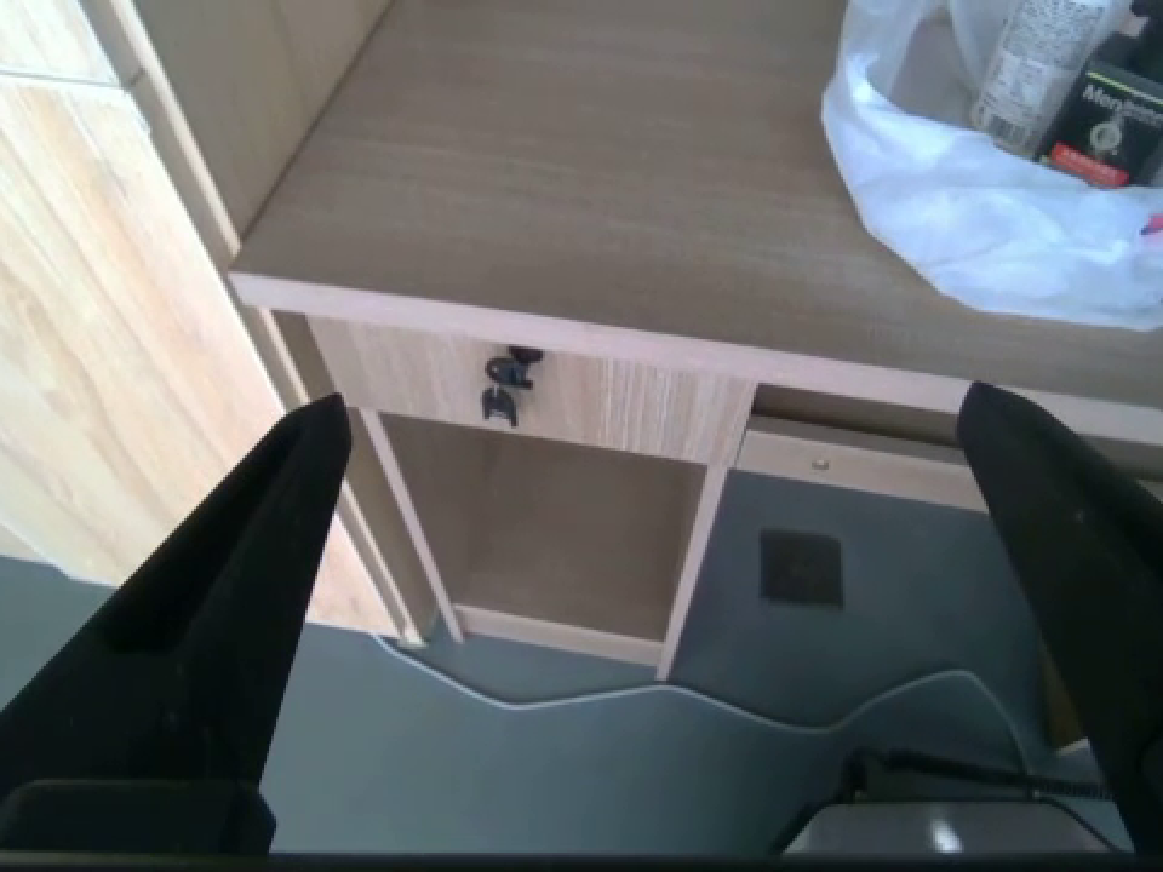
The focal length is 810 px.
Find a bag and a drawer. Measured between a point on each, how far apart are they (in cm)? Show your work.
Bag: at (1043, 245), depth ≈ 41.2 cm
Drawer: at (606, 403), depth ≈ 53.5 cm
Difference across the image ≈ 23.2 cm
Depth difference = 53.5 − 41.2 = 12.3 cm
Straight-line distance = √(difference across the image² + depth difference²) = √(23.2² + 12.3²) = 26.3 cm
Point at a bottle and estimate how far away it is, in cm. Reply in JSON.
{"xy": [1144, 85], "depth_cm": 42.3}
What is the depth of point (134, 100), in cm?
39.0
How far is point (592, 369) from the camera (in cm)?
50.7
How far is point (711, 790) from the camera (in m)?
0.990
